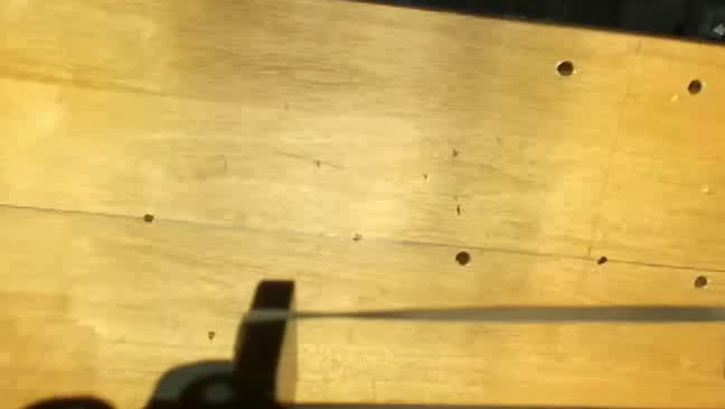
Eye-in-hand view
camera to the spot at (256, 350) longer than camera to the spot at (225, 210)?
Answer: nope
Distance from the spot at (611, 68) to the spot at (76, 252)? (Unit: m)
Answer: 0.342
distance from camera to the spot at (150, 19)? (Unit: m)
Answer: 0.458
What is the distance between the spot at (256, 350) and the spot at (312, 0), measured point to point? (Unit: m)
Answer: 0.358
